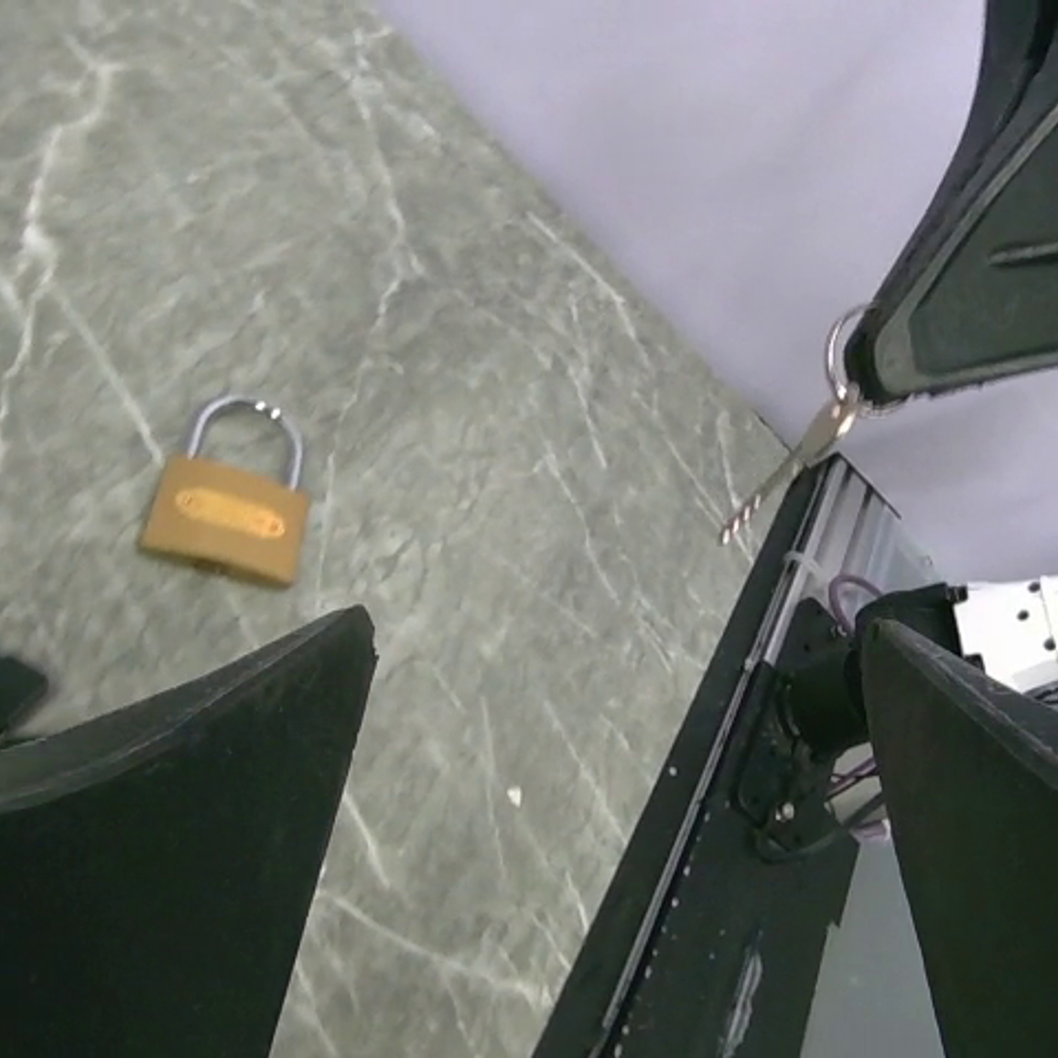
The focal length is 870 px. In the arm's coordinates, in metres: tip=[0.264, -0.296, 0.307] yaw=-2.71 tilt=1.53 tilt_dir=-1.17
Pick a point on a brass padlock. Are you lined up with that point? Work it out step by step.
Brass padlock: pixel (223, 516)
Spot straight below the gripper: (190, 923)
Gap right in the picture ≈ -0.043 m, after correcting for the viewing angle (in raw pixels, the point is right of the landing spot)
Gap up in the picture ≈ 0.166 m
Picture right, in the arm's axes = (cos(yaw), sin(yaw)) = (cos(-2.71), sin(-2.71)) = (-0.908, -0.418)
Picture up, in the arm's axes = (-sin(yaw), cos(yaw)) = (0.418, -0.908)
Move = gap right * picture right + gap up * picture up = -0.043 * (-0.908, -0.418) + 0.166 * (0.418, -0.908) = (0.108, -0.133) m
Goal = tip + move = (0.264, -0.296) + (0.108, -0.133) = (0.372, -0.429) m
Distance to move = sqrt(0.108^2 + (-0.133)^2) = 0.171 m
Lined up (within 0.02 m)? 0.171 >= 0.02, so no
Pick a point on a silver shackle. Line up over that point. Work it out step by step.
Silver shackle: pixel (234, 402)
Spot straight below the gripper: (190, 923)
Gap right in the picture ≈ -0.057 m, after correcting for the viewing angle (in raw pixels, the point is right of the landing spot)
Gap up in the picture ≈ 0.241 m
Picture right, in the arm's axes = (cos(yaw), sin(yaw)) = (cos(-2.71), sin(-2.71)) = (-0.908, -0.418)
Picture up, in the arm's axes = (-sin(yaw), cos(yaw)) = (0.418, -0.908)
Move = gap right * picture right + gap up * picture up = -0.057 * (-0.908, -0.418) + 0.241 * (0.418, -0.908) = (0.152, -0.195) m
Goal = tip + move = (0.264, -0.296) + (0.152, -0.195) = (0.416, -0.491) m
Distance to move = sqrt(0.152^2 + (-0.195)^2) = 0.247 m
Lined up before the move (within 0.02 m)? 0.247 >= 0.02, so no
